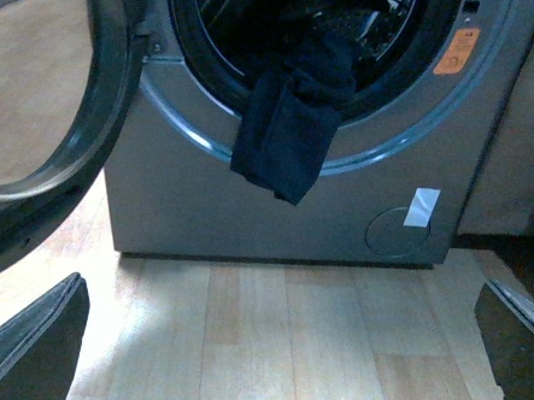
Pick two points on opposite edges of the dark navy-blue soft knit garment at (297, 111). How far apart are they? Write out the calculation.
True span ≈ 14.4 cm
Edge pixels: (250, 92), (337, 128)
Apparent span = √((337 - 250)² + (128 - 92)²) = 94 px
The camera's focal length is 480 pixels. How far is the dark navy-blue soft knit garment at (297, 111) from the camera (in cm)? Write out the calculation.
Distance = focal length × true span / apparent span = 480 × 14.4 / 94 = 73.5 cm
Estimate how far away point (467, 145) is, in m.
0.778
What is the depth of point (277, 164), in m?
0.748
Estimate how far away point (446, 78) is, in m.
0.714
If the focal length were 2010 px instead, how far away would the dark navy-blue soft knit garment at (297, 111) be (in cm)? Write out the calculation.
Distance = focal length × true span / apparent span = 2010 × 14.4 / 94 = 307.9 cm
